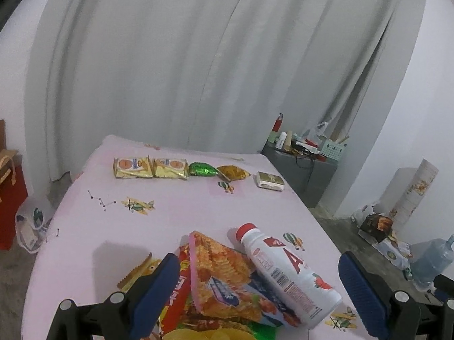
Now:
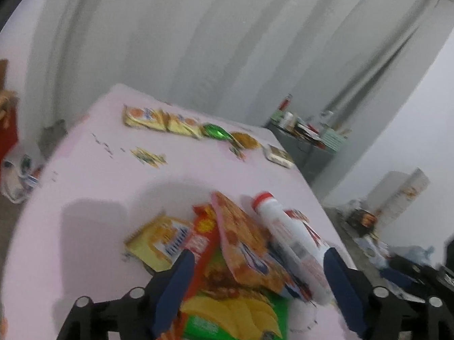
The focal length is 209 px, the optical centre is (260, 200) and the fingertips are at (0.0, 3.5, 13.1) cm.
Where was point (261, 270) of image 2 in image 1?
[230, 303]
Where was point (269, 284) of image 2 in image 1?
[245, 314]
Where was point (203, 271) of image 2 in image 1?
[182, 306]
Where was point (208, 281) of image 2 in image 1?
[188, 315]
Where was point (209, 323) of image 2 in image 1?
out of view
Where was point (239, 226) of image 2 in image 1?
[216, 262]
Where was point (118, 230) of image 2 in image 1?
[111, 274]
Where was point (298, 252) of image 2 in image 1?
[278, 279]
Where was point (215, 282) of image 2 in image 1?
[194, 315]
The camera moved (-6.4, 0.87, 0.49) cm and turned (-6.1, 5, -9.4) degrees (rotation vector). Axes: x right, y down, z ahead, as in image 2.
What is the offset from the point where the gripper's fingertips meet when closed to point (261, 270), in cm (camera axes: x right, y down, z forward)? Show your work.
Same point in image 1: (230, 303)
Lens distortion: too large to triangulate
Depth by eye ≈ 19.7 cm
Right of the camera ≈ 0.1 cm
Down from the camera ≈ 7.0 cm
From the fingertips = (right, down, depth) − fingertips = (0.1, 7.0, 19.7) − (0.0, 3.5, 13.1) = (0.1, 3.5, 6.6) cm
Would closing now pinch that exact spot? no
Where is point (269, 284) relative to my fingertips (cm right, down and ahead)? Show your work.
Same point in image 1: (245, 314)
Lens distortion: too large to triangulate
Depth by eye ≈ 20.8 cm
Right of the camera ≈ 1.0 cm
Down from the camera ≈ 8.9 cm
From the fingertips = (right, down, depth) − fingertips = (1.0, 8.9, 20.8) − (0.0, 3.5, 13.1) = (1.0, 5.4, 7.7) cm
Would closing now pinch that exact spot? no
